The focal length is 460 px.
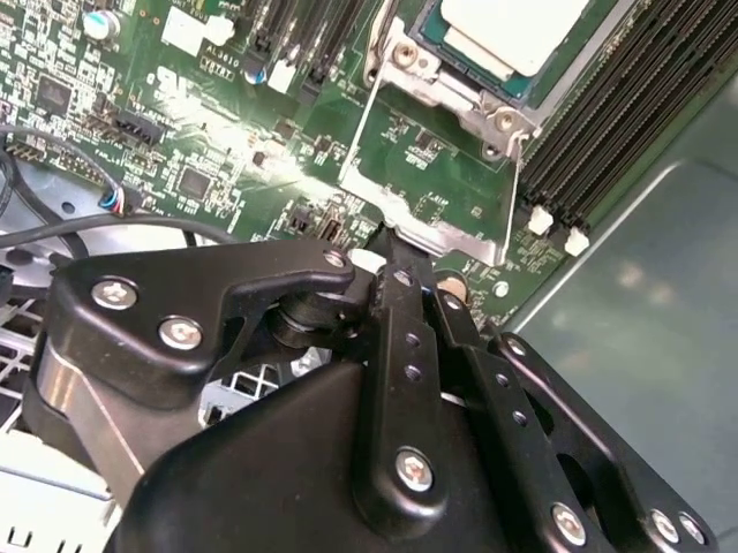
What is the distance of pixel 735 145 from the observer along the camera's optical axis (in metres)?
0.163

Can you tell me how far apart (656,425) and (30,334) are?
335 mm

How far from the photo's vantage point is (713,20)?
0.531ft

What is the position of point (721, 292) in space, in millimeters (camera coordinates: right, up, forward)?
(135, -7, 173)

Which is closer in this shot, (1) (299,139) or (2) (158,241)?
(1) (299,139)

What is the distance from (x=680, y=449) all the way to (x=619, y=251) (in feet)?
0.607

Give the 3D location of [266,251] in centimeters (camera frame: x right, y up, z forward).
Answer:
(-2.2, 0.5, 10.2)

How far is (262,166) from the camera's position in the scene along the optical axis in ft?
0.617

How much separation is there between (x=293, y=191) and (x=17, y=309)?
0.435 ft

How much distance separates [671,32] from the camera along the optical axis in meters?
0.163

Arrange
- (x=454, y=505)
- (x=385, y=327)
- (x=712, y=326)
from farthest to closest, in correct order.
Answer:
(x=712, y=326) > (x=385, y=327) > (x=454, y=505)

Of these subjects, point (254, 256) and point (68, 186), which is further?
point (68, 186)

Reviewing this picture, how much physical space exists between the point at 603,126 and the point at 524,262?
2.63 inches

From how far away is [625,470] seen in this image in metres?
0.089

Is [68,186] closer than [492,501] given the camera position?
No

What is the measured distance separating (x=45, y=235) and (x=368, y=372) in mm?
165

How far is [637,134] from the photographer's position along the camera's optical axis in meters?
0.183

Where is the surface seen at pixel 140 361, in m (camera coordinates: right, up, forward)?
(-0.032, -0.012, 0.064)

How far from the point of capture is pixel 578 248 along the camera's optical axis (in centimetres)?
19.1

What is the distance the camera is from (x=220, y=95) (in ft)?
0.568

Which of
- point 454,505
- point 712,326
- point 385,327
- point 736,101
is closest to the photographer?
point 454,505

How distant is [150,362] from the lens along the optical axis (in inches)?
2.51

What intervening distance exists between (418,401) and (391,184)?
0.132m
